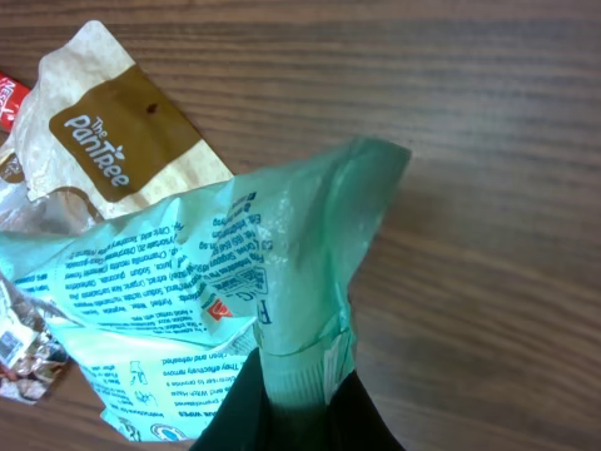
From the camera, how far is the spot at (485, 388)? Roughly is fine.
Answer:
0.21 meters
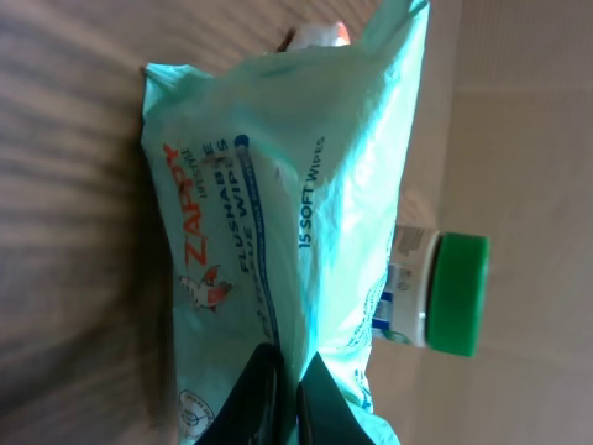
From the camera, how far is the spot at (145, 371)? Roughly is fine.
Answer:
0.12 meters
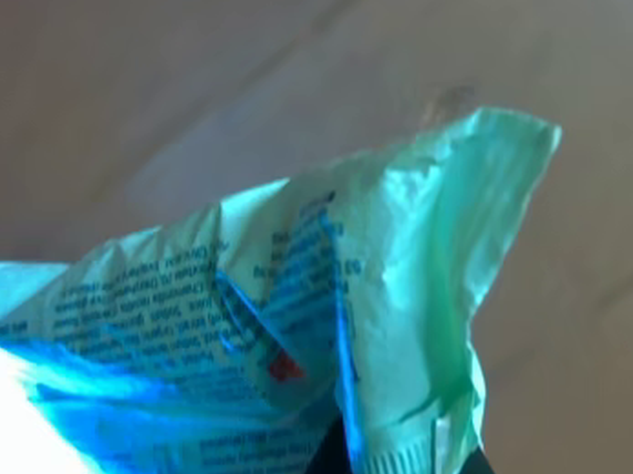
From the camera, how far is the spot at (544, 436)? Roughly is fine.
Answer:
0.24 meters
